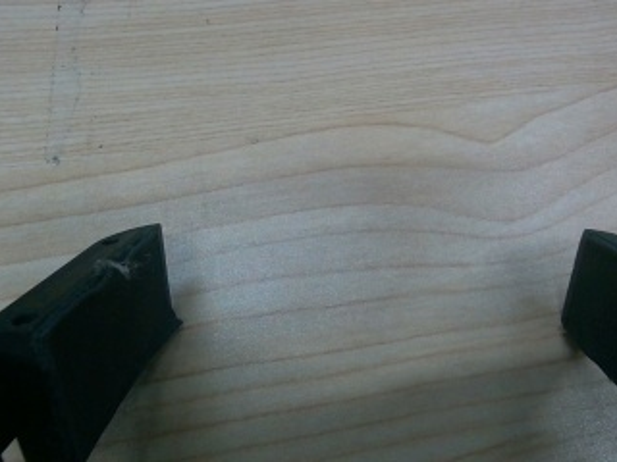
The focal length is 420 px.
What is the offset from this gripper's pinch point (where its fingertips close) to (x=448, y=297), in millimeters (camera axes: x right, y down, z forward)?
(19, 8, -14)

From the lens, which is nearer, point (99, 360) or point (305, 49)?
point (99, 360)

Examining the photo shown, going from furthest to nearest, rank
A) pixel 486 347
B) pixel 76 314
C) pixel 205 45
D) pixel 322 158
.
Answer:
1. pixel 205 45
2. pixel 322 158
3. pixel 486 347
4. pixel 76 314

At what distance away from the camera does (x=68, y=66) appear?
0.136 m

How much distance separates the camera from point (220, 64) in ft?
0.440

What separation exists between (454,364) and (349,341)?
0.024 metres

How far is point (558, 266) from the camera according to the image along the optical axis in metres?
0.101

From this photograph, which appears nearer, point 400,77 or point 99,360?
point 99,360

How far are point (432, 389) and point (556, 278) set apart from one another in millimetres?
42

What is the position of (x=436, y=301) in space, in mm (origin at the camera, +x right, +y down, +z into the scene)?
(31, 17, 99)

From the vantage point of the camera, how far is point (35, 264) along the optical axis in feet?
0.353

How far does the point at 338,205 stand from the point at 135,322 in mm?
57

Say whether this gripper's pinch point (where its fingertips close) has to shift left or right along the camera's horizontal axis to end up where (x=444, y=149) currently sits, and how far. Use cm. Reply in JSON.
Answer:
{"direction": "right", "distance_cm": 2.4}

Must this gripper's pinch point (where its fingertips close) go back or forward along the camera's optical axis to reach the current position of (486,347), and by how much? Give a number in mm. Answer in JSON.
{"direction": "back", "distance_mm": 19}

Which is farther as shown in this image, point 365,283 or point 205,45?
point 205,45

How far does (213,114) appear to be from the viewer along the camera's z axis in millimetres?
126

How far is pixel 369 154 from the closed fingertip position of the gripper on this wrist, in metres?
0.029

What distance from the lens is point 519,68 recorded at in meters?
0.129

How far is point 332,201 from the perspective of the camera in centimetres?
11.2

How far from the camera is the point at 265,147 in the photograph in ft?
0.394

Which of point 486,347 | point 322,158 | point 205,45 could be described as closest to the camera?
point 486,347

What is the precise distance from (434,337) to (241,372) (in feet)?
0.147

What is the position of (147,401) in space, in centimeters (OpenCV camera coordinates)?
(-3.5, 3.8, 9.3)

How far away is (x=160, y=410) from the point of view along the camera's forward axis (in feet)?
0.303

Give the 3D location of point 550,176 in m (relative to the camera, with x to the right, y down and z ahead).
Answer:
(0.067, -0.015, 0.112)

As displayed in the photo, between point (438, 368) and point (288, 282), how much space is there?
40mm
